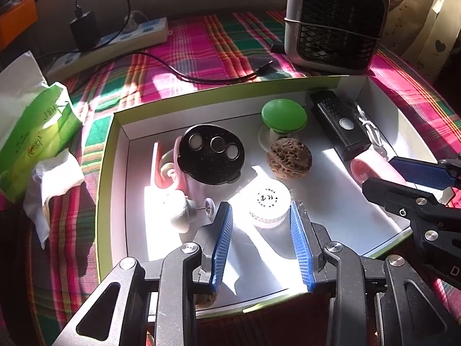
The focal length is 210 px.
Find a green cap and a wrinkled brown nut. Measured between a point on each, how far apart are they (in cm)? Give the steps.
Green cap: pixel (284, 116), depth ≈ 14.7 cm
Wrinkled brown nut: pixel (290, 157), depth ≈ 13.4 cm
Offset across the image ≈ 2.9 cm
Depth offset = 14.7 - 13.4 = 1.3 cm
Total distance = √(offset across the image² + depth offset²) = √(2.9² + 1.3²) = 3.2 cm
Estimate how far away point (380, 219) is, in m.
0.14
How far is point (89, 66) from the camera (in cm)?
24.7
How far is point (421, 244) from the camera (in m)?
0.07
